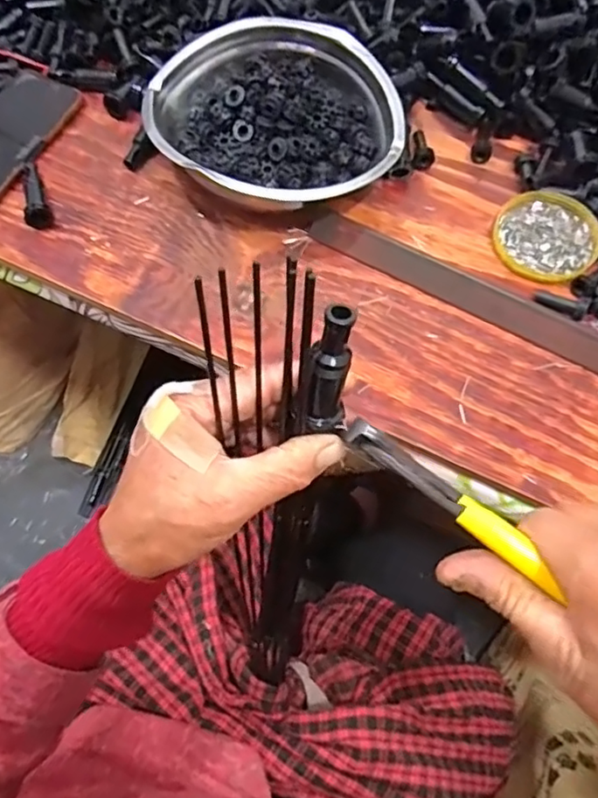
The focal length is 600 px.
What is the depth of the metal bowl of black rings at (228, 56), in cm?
52.3
